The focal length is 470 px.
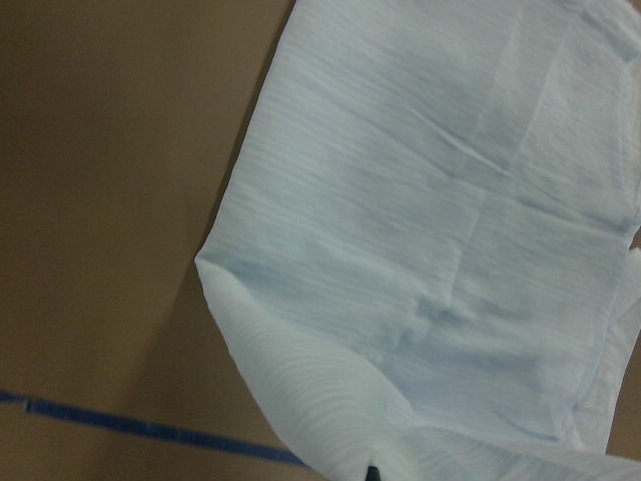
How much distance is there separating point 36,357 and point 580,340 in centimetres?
42.5

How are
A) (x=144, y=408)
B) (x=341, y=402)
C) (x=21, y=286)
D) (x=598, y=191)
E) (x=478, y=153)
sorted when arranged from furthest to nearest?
(x=598, y=191) → (x=478, y=153) → (x=144, y=408) → (x=21, y=286) → (x=341, y=402)

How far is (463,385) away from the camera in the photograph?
0.378 meters

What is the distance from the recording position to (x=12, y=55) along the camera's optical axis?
297 millimetres

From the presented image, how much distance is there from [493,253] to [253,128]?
214mm

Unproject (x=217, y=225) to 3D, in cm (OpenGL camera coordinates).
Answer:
(-7.3, 1.2, -33.1)

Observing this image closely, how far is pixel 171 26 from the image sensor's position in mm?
318

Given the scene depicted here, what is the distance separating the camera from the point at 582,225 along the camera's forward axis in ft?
1.308

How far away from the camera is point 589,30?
1.275ft

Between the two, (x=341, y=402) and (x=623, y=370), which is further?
(x=623, y=370)

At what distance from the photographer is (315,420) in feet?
0.542

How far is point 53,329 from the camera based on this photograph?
0.312 meters

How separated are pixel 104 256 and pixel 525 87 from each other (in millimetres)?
348

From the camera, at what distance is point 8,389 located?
0.307m

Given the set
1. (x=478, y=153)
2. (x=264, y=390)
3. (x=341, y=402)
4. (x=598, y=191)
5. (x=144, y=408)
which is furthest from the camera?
(x=598, y=191)

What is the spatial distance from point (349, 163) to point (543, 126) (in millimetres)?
170

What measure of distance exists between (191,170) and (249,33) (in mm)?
106

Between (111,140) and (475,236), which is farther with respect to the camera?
(475,236)

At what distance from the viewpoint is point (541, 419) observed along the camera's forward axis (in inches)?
15.67

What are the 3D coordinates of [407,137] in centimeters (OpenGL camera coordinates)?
(6.6, 8.1, -36.0)

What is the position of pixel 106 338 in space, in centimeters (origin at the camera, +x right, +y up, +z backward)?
(-14.7, -6.5, -32.0)

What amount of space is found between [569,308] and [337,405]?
309 millimetres

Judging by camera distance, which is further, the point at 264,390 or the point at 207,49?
the point at 207,49
